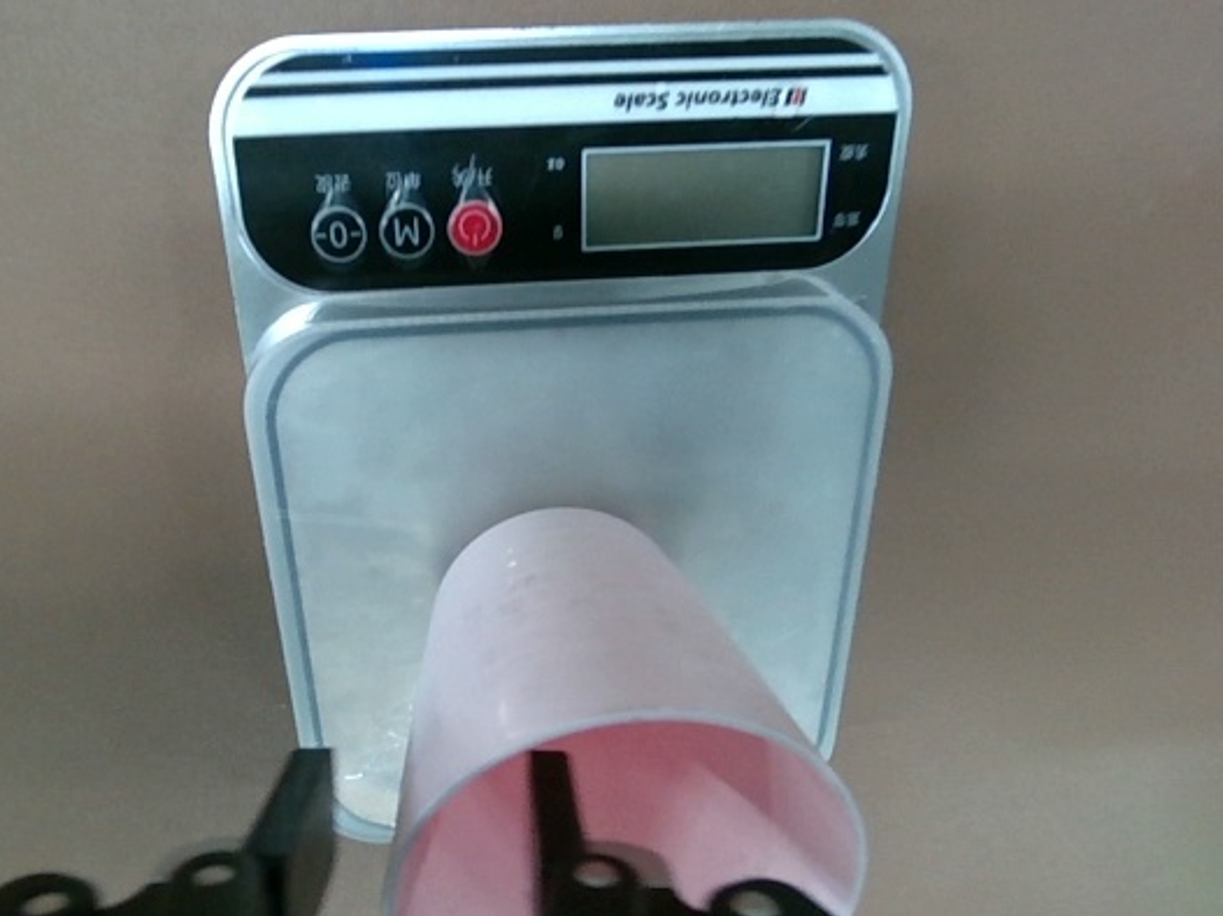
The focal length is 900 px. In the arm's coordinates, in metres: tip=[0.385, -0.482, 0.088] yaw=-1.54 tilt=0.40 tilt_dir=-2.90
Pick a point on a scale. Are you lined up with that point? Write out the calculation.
Scale: pixel (563, 475)
Going straight down, the gripper lands at: (429, 804)
Error right in the picture ≈ 0.035 m
Error up in the picture ≈ 0.032 m
Picture right, in the arm's axes = (cos(yaw), sin(yaw)) = (cos(-1.54), sin(-1.54)) = (0.031, -1.000)
Picture up, in the arm's axes = (-sin(yaw), cos(yaw)) = (1.000, 0.031)
Move = error right × picture right + error up × picture up = 0.035 × (0.031, -1.000) + 0.032 × (1.000, 0.031) = (0.033, -0.034) m
Goal = tip + move = (0.385, -0.482) + (0.033, -0.034) = (0.418, -0.516) m
Length of the move = √(0.033² + (-0.034)²) = 0.047 m
Lined up (within 0.02 m)? 0.047 ≥ 0.02, so no
